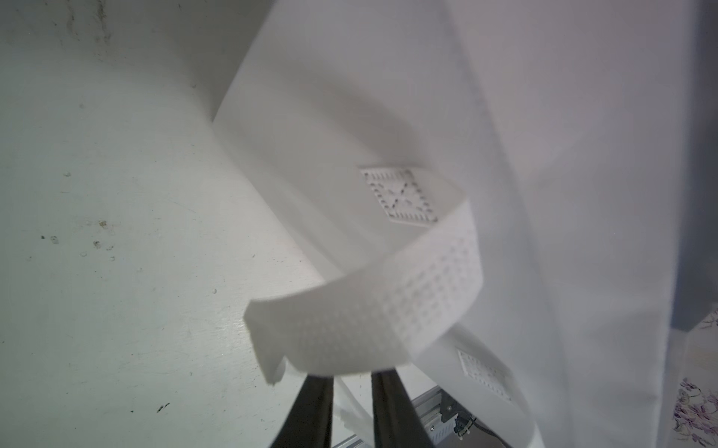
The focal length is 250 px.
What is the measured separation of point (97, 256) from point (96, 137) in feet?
0.27

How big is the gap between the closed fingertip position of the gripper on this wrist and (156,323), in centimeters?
21.5

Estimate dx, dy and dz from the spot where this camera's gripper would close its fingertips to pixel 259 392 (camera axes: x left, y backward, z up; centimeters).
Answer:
(10.7, -18.9, -13.1)

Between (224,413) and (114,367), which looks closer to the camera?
(114,367)

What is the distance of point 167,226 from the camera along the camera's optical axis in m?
0.21

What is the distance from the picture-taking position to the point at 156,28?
7.46 inches

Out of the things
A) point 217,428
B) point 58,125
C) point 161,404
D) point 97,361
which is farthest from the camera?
point 217,428

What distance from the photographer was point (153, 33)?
0.19 meters

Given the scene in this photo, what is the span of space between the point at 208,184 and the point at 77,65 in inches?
4.12

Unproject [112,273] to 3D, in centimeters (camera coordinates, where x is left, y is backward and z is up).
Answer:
(19.1, -19.7, -3.9)

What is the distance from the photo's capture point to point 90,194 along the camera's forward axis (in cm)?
18.4

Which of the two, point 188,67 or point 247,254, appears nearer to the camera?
point 188,67

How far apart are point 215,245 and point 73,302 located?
0.10m

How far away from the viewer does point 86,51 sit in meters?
0.17

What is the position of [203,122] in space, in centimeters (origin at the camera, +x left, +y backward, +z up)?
(12.9, -21.5, 7.9)

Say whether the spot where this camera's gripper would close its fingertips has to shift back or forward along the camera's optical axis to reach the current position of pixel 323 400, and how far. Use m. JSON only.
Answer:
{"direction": "back", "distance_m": 0.023}

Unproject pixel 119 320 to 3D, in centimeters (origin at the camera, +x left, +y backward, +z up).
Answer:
(19.1, -20.4, -7.6)

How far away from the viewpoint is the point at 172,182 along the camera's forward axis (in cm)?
21.0

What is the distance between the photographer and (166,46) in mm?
194

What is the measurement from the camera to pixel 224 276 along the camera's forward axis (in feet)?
0.80

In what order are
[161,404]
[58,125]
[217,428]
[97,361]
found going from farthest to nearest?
[217,428] → [161,404] → [97,361] → [58,125]

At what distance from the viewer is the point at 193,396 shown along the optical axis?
245 mm

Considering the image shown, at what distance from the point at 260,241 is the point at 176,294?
0.270 ft

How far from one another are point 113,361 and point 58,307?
2.23 inches

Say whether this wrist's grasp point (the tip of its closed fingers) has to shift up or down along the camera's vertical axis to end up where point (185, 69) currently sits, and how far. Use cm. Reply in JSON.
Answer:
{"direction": "up", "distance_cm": 16.5}

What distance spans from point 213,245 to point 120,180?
82 mm

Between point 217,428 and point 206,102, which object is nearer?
point 206,102
